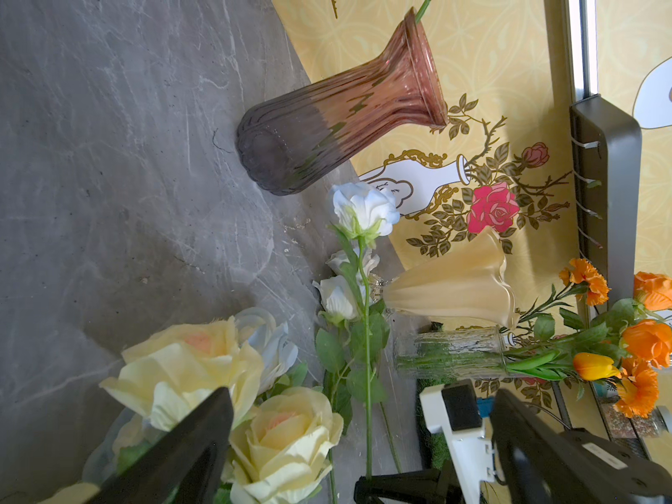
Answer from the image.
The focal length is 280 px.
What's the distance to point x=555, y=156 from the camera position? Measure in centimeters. approximately 49.0 cm
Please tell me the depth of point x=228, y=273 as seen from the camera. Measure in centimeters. approximately 28.3 cm
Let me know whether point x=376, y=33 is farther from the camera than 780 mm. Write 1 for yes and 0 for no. 0
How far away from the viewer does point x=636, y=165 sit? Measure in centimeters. approximately 32.5 cm
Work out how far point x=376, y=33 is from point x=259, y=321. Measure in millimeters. approximately 467 mm
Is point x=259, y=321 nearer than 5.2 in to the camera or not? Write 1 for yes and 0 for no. 0
